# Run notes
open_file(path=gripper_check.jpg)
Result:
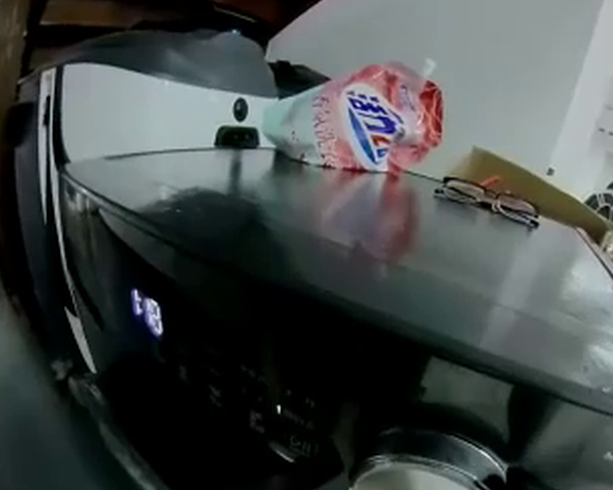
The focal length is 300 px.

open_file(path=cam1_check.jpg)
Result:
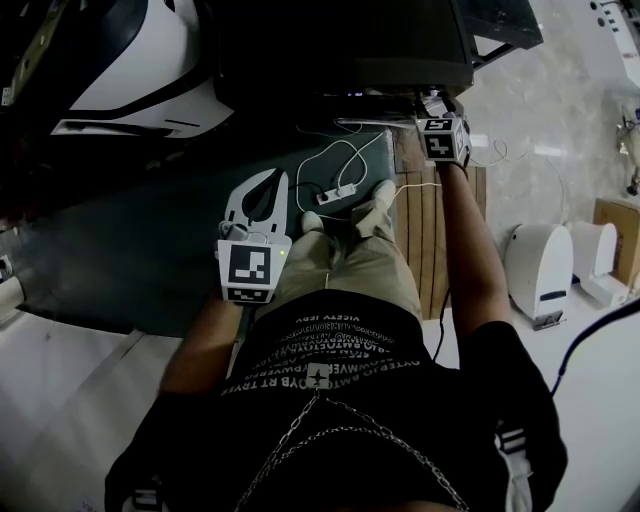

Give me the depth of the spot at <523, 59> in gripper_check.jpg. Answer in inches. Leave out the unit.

43.9

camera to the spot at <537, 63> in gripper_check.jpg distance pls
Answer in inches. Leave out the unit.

42.6

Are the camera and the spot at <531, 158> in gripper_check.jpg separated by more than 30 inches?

yes

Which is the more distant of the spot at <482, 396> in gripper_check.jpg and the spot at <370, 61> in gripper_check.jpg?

spot at <370, 61> in gripper_check.jpg

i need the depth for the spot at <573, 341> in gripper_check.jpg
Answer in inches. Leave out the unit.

3.1

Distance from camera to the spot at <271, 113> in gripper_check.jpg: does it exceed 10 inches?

yes

